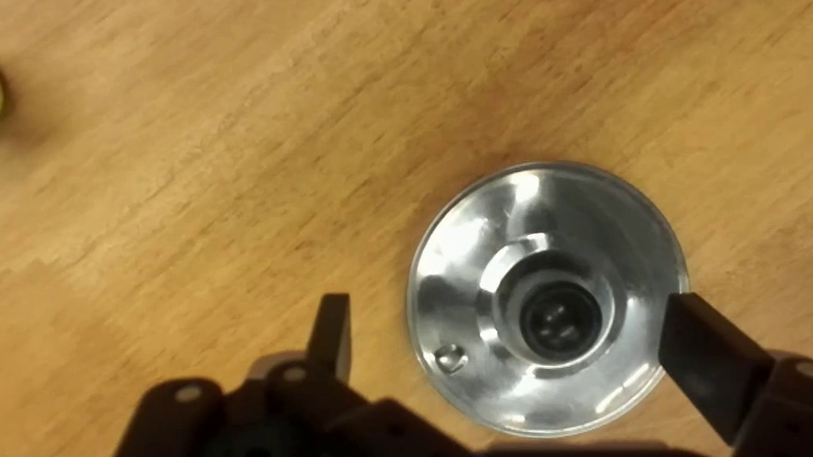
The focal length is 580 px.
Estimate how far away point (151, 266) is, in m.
0.207
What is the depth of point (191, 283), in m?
0.208
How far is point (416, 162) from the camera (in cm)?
20.1
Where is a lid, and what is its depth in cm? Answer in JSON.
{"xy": [549, 300], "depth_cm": 18.1}
